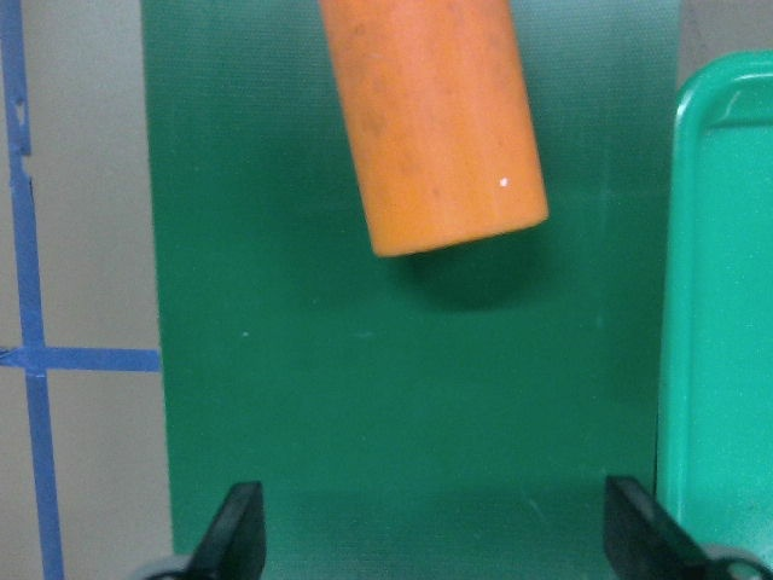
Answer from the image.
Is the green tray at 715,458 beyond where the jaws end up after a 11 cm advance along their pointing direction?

No

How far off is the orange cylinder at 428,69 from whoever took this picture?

The orange cylinder at 428,69 has a depth from the camera of 13.2 cm.

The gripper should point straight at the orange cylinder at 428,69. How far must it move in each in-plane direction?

The horizontal and vertical correction to target the orange cylinder at 428,69 is 0.3 cm left and 11.2 cm up.

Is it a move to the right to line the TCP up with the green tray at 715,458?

Yes

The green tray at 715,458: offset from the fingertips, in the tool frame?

The fingertips will meet the green tray at 715,458 after a gripper-frame move of 12.7 cm right, 2.3 cm down and 7.6 cm forward.

